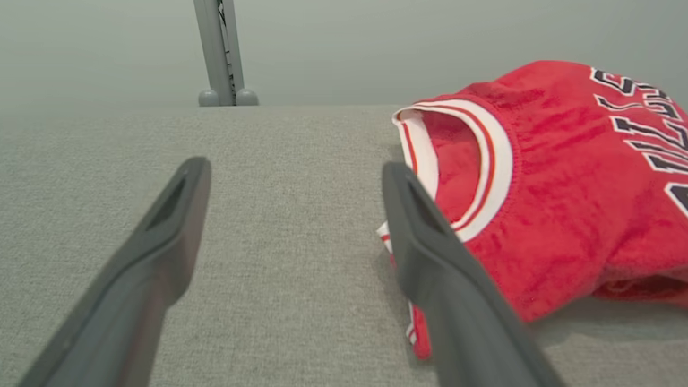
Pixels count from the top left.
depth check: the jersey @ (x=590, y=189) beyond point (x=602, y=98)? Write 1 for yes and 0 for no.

0

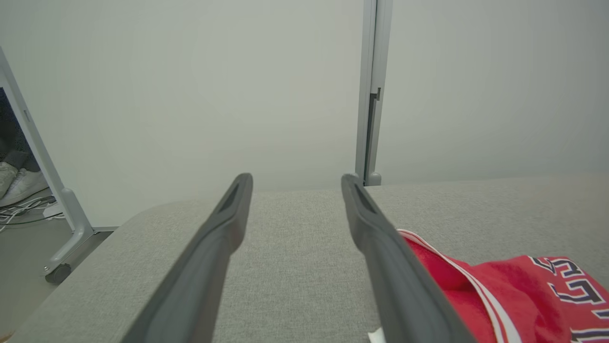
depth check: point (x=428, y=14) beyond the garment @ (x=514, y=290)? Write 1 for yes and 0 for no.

1

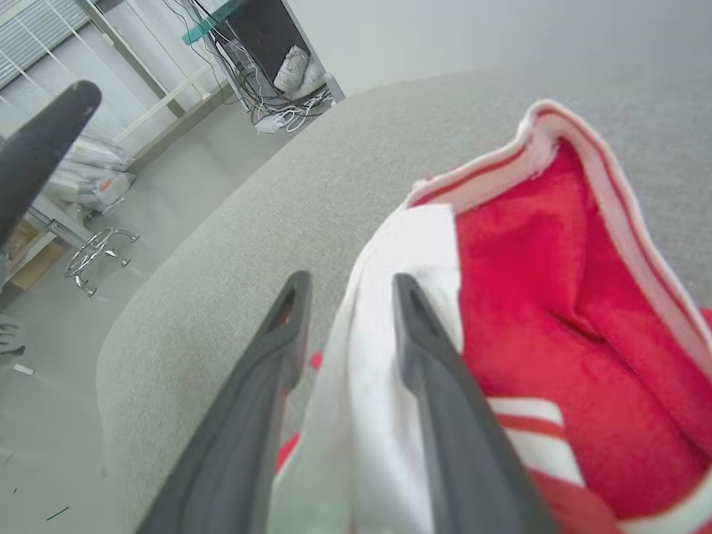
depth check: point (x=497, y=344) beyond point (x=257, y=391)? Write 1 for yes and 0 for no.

1

